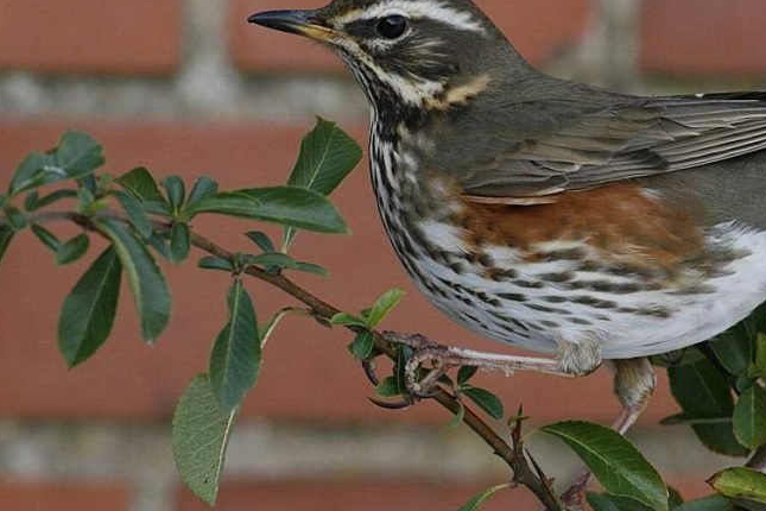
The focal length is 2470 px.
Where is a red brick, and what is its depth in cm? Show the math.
Pixel: (201, 302)
Edge pixels: (1, 272), (658, 409)
Span in pixels = √((658 - 1)² + (409 - 272)²) = 671 px
Actual span ≈ 20.5 cm
Distance = focal length · actual span / span in pixels = 2470 · 20.5 / 671 = 75.5 cm
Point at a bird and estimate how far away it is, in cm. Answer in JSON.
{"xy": [589, 183], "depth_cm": 65.8}
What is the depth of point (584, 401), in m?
0.760
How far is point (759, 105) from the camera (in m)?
0.661
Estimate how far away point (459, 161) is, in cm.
67.4
